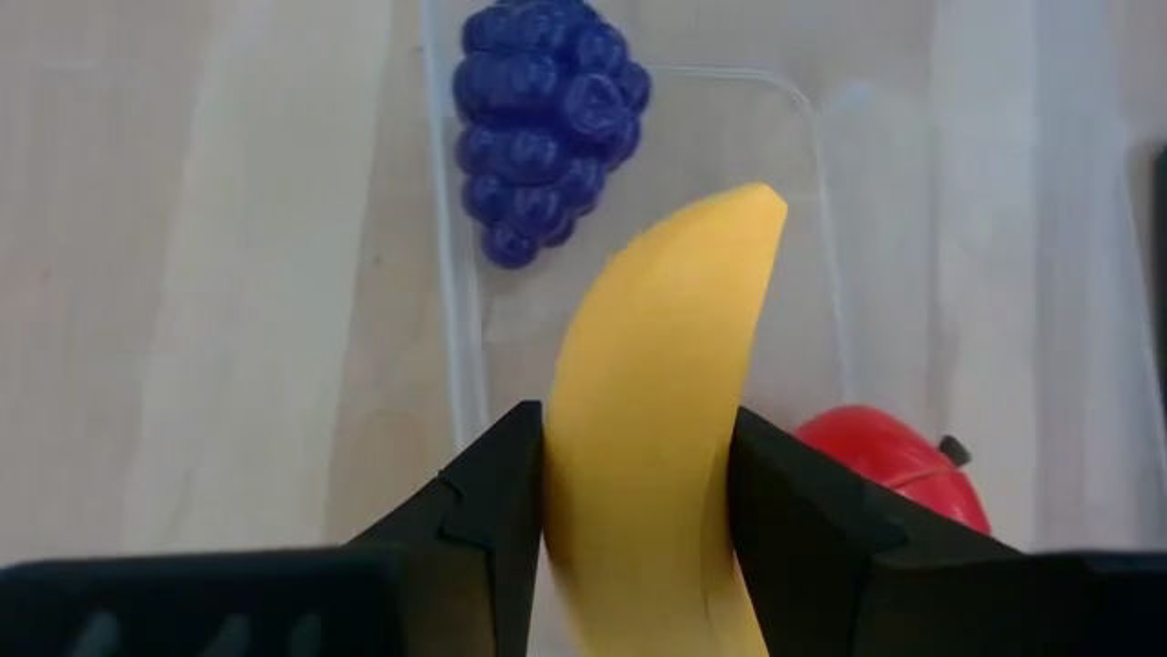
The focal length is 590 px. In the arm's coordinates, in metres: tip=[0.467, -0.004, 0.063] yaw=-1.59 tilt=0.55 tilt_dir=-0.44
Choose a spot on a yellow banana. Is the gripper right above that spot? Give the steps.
Yellow banana: at (653, 353)
Going straight down, the gripper lands at: (643, 437)
Gap right in the image ≈ -0.007 m
Gap up in the image ≈ 0.012 m
Image right, in the arm's axes = (cos(yaw), sin(yaw)) = (cos(-1.59), sin(-1.59)) = (-0.019, -1.000)
Image up, in the arm's axes = (-sin(yaw), cos(yaw)) = (1.000, -0.019)
Move = gap right × image right + gap up × image up = -0.007 × (-0.019, -1.000) + 0.012 × (1.000, -0.019) = (0.012, 0.007) m
New position = tip + move = (0.467, -0.004) + (0.012, 0.007) = (0.479, 0.003) m
Length of the move = √(0.012² + 0.007²) = 0.014 m
Lined up (within 0.02 m)? 0.014 < 0.02, so yes
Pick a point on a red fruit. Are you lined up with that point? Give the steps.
Red fruit: at (857, 435)
Going straight down, the gripper lands at: (643, 437)
Gap right in the image ≈ 0.062 m
Gap up in the image ≈ -0.001 m
Image right, in the arm's axes = (cos(yaw), sin(yaw)) = (cos(-1.59), sin(-1.59)) = (-0.019, -1.000)
Image up, in the arm's axes = (-sin(yaw), cos(yaw)) = (1.000, -0.019)
Move = gap right × image right + gap up × image up = 0.062 × (-0.019, -1.000) + (-0.001) × (1.000, -0.019) = (-0.002, -0.062) m
New position = tip + move = (0.467, -0.004) + (-0.002, -0.062) = (0.465, -0.066) m
Length of the move = √((-0.002)² + (-0.062)²) = 0.062 m
Lined up (within 0.02 m)? 0.062 ≥ 0.02, so no
